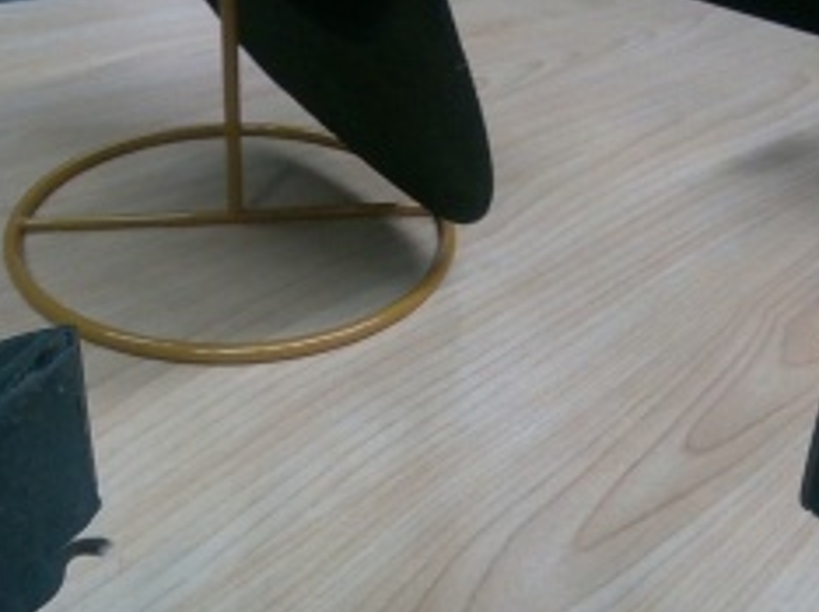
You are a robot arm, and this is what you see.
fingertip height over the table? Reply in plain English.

I'd estimate 7.2 centimetres.

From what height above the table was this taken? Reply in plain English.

It's 14.8 centimetres up.

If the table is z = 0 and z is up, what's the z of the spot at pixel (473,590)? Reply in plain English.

It's 0.0 centimetres up.

